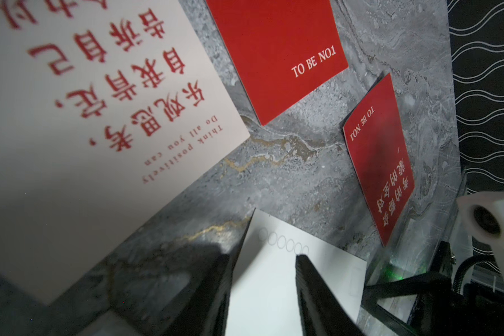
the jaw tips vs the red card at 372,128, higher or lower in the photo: lower
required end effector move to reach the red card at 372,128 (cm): 9.6 right, 3.6 up, 10.0 forward
